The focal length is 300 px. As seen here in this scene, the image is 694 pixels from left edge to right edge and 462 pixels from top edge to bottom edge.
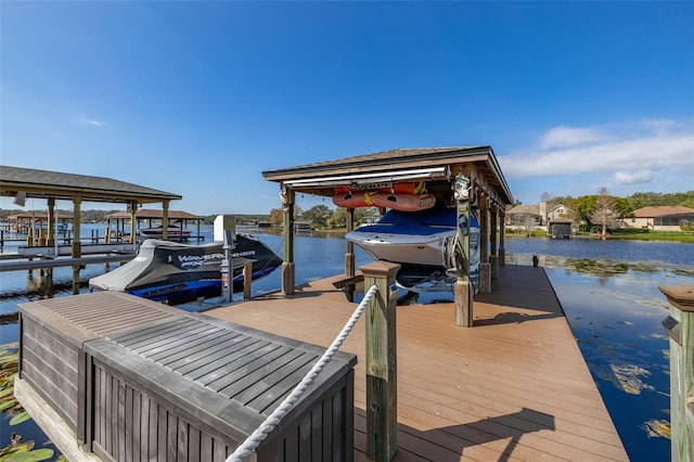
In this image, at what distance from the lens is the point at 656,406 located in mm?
3484

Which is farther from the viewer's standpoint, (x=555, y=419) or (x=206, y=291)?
(x=206, y=291)

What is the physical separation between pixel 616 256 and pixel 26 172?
3485 centimetres

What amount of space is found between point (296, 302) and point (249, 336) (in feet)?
14.2

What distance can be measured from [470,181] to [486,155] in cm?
47

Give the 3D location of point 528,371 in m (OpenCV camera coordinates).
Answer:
(2.01, 1.55, 3.30)

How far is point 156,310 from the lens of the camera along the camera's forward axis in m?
3.11

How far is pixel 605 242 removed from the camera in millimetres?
34844

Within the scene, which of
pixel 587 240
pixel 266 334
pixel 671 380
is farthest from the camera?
pixel 587 240

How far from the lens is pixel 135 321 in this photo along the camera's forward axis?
8.96 ft

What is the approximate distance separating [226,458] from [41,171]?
774 inches

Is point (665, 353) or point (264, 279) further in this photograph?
point (264, 279)

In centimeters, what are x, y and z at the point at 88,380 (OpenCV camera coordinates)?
(-177, 102, 204)

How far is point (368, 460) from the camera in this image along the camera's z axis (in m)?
2.00

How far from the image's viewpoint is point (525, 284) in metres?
8.72

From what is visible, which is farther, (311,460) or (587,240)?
(587,240)

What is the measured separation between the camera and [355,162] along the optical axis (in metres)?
5.82

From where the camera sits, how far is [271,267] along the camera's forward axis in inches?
426

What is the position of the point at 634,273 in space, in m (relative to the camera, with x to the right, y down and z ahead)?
(13.18, 1.96, 13.67)

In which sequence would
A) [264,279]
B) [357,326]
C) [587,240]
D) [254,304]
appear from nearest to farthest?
[357,326] < [254,304] < [264,279] < [587,240]

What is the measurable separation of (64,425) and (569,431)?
398 cm

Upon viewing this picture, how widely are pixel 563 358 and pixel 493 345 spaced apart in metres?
0.76

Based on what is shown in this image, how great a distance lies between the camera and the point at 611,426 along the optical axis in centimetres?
236
